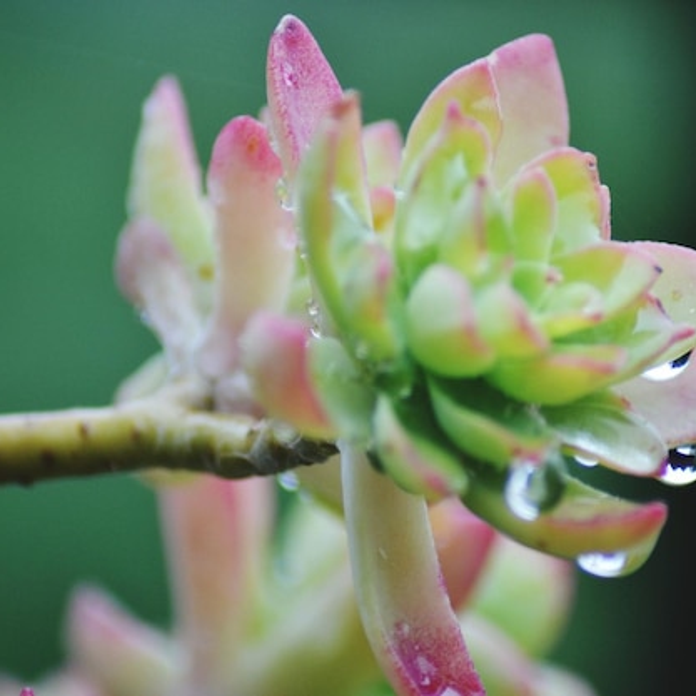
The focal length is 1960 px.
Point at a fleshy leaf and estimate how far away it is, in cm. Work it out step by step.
Pixel: (246, 237)
Endpoints: (229, 371), (252, 121)
Apparent span = sqrt((252 - 229)**2 + (371 - 121)**2) = 251 px
True span ~ 2.2 cm
Distance = focal length * true span / apparent span = 1960 * 2.2 / 251 = 17.2 cm
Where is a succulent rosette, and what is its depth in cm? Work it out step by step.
Pixel: (498, 316)
Endpoints: (292, 60), (663, 521)
Apparent span = sqrt((663 - 292)**2 + (521 - 60)**2) = 592 px
True span ~ 4.3 cm
Distance = focal length * true span / apparent span = 1960 * 4.3 / 592 = 14.2 cm
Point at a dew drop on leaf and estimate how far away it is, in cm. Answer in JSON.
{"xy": [531, 488], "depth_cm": 14.1}
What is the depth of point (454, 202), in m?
0.143
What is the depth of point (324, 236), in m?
0.139
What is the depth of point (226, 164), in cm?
16.6
